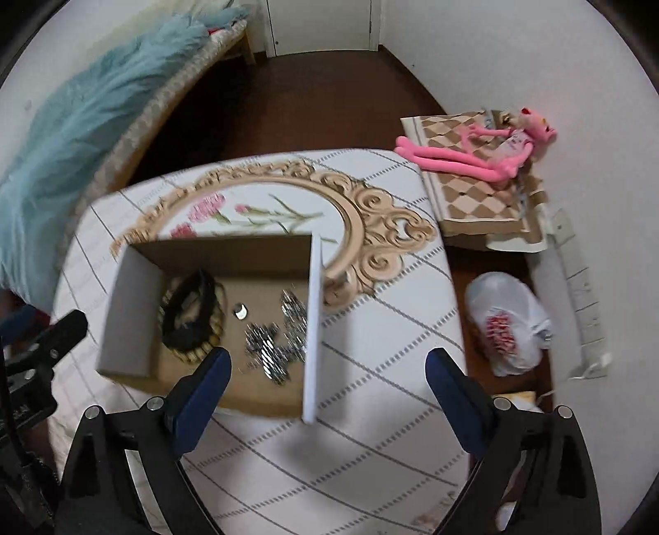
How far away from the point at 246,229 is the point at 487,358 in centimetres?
66.7

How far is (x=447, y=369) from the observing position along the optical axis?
0.291ft

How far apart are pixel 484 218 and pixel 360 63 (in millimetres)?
1664

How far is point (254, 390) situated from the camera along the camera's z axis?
0.635 feet

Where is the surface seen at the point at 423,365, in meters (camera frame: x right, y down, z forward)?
(0.082, 0.073, 0.198)

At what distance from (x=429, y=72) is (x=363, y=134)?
1.968 ft

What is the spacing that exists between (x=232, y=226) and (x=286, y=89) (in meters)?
1.420

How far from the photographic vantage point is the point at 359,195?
0.875ft

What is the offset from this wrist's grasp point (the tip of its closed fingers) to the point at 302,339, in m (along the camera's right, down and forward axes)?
(-0.022, 0.013, 0.078)

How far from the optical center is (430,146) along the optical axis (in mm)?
606

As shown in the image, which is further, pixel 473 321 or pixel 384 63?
pixel 384 63

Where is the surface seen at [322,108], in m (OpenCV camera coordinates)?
(-0.025, -0.858, 1.070)

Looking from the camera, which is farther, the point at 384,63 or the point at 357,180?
the point at 384,63

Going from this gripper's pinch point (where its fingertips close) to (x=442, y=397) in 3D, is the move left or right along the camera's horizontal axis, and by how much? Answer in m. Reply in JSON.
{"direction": "right", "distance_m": 0.046}

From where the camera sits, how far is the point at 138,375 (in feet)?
0.593

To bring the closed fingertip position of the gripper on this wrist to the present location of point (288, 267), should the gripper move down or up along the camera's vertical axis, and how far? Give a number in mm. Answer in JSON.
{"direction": "up", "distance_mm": 47}

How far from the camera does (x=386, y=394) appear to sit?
19.0 cm

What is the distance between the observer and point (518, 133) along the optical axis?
449mm

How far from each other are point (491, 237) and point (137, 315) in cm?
67.7

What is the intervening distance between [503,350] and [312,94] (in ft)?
4.750

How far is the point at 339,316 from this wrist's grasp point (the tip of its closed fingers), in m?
0.089

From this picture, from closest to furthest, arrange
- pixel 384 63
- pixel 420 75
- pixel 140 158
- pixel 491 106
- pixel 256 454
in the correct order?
1. pixel 256 454
2. pixel 140 158
3. pixel 491 106
4. pixel 420 75
5. pixel 384 63

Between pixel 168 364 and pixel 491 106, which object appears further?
pixel 491 106

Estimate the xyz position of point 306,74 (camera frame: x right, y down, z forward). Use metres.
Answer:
(-0.139, -1.353, 1.270)

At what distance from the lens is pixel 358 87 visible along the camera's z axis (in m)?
1.172

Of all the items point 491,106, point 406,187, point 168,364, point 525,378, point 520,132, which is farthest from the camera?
point 491,106

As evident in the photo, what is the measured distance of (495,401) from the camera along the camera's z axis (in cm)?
6.6
